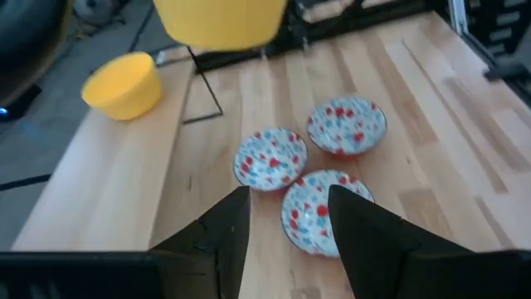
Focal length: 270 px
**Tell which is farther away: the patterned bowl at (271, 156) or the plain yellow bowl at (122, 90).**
the patterned bowl

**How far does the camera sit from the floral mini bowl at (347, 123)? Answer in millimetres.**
470mm

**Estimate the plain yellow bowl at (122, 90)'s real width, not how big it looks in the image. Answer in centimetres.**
10.5cm

